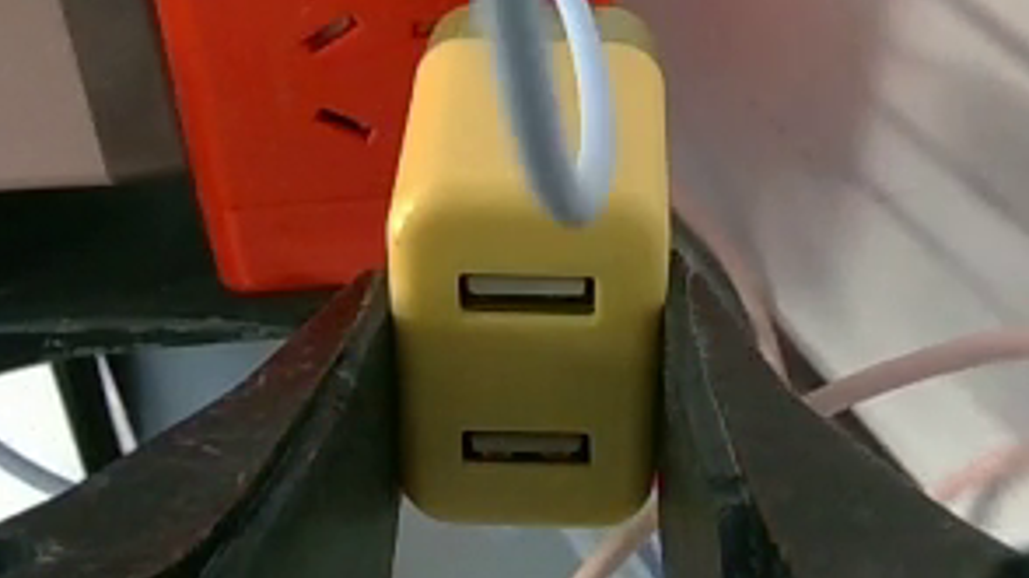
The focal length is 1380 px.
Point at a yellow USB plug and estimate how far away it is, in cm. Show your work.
Pixel: (526, 313)
Endpoints: (390, 267), (666, 267)
Size in pixels = 666 - 390 = 276 px
Real size: about 2.5 cm
Distance = focal length * real size / size in pixels = 1380 * 2.5 / 276 = 12.5 cm
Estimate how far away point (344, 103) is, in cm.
18.4
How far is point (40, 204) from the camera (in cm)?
22.3
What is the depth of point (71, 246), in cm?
21.4
